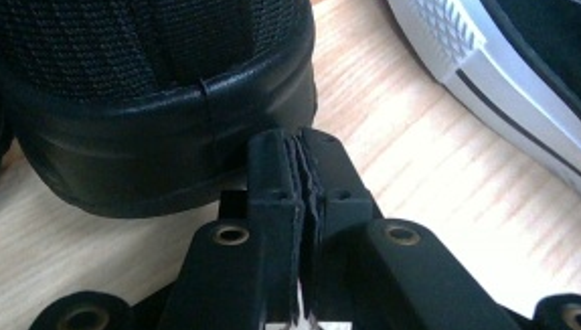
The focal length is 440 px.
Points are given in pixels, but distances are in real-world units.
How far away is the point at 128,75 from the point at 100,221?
54mm

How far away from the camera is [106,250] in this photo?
0.398ft

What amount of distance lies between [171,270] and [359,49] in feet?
0.347

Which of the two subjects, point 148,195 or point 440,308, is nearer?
point 440,308

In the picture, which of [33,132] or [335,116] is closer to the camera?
[33,132]

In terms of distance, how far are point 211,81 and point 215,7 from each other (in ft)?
0.055

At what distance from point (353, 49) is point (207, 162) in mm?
93

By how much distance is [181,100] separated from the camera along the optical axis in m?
0.095

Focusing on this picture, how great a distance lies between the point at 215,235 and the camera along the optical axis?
74 millimetres

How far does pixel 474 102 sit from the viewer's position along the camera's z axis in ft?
0.521

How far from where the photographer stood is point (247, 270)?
0.216ft

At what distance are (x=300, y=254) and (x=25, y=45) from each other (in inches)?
2.73

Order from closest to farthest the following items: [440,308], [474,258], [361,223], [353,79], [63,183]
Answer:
[440,308], [361,223], [63,183], [474,258], [353,79]

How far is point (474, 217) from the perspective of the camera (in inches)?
5.80

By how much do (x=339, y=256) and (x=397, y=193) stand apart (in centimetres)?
6.9

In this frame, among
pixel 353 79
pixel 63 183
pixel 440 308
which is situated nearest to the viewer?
pixel 440 308

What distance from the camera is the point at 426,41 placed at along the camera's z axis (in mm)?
160

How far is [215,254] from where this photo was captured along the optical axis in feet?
0.226

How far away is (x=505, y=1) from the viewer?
0.459ft

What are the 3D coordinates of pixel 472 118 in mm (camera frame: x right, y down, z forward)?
(65, -17, 165)

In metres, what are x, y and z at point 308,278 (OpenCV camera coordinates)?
(0.003, 0.021, 0.084)

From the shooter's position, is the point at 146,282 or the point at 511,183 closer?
the point at 146,282

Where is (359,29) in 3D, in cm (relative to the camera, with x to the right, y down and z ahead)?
(2.6, -5.3, 17.4)
